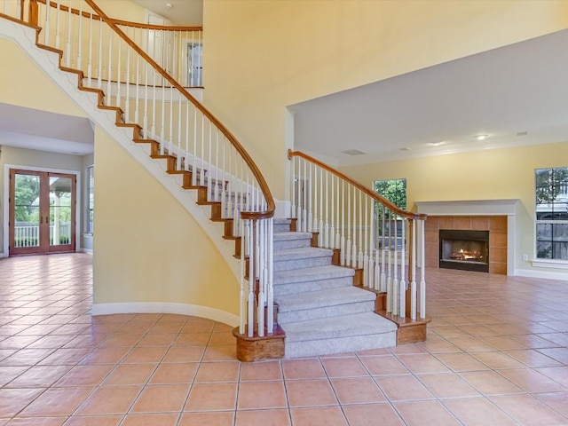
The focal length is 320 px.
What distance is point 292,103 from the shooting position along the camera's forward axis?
418 cm

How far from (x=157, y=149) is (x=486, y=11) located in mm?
3606

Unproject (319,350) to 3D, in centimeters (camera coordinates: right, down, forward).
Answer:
(30, 117, 269)

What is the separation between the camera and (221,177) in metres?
4.40

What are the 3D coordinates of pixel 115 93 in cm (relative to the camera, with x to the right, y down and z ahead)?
(-220, -156, 413)

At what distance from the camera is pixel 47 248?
8805mm

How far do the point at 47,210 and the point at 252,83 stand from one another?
25.2 ft

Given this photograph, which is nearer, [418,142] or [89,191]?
[418,142]

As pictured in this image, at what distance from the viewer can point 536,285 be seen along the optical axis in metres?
5.38

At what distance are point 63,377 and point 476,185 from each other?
742 cm

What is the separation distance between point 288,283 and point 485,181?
5557 millimetres

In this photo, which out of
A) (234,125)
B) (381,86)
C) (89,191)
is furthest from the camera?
(89,191)

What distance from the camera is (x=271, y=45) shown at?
4.39 m

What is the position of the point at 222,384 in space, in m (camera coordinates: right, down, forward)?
(-0.43, 1.20, 2.20)

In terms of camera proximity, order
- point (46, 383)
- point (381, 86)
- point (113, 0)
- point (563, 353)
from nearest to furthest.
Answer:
1. point (46, 383)
2. point (563, 353)
3. point (381, 86)
4. point (113, 0)

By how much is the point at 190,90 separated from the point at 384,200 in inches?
143

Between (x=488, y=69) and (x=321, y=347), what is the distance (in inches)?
123

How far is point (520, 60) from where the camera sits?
9.76ft

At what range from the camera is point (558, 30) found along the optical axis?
248cm

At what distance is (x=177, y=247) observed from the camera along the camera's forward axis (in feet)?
12.4

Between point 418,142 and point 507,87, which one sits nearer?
point 507,87

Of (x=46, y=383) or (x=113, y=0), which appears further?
(x=113, y=0)

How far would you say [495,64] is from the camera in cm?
305
